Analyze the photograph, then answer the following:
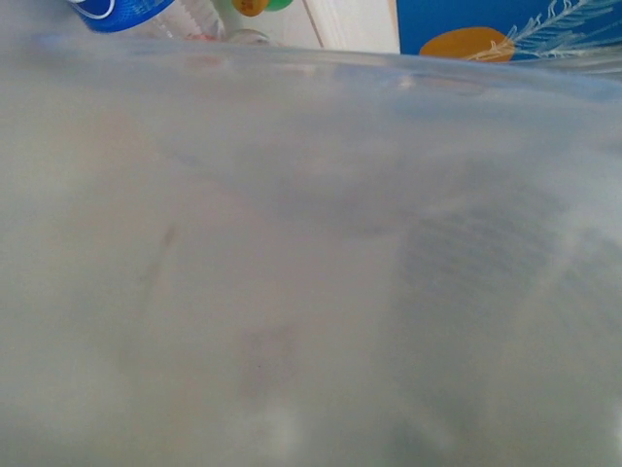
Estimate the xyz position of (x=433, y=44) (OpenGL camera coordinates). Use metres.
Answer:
(0.210, 0.323, -0.649)

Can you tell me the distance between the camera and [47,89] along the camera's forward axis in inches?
6.78

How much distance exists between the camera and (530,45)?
2.095 feet

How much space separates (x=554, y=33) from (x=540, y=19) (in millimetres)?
47

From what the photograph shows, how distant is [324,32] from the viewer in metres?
0.634

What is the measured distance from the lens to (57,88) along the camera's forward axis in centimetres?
17.6

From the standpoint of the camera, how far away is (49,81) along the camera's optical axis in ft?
0.570

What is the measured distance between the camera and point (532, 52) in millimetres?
655

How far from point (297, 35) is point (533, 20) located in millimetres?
370

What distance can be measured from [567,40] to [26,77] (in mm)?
751

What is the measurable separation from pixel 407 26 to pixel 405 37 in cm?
2.4

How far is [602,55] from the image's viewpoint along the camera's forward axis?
639mm

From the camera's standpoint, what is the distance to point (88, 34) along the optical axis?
193 mm

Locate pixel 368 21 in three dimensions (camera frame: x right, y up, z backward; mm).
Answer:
(91, 335, -604)

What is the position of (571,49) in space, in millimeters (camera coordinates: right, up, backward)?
(441, 311, -641)

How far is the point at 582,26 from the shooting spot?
0.590 meters
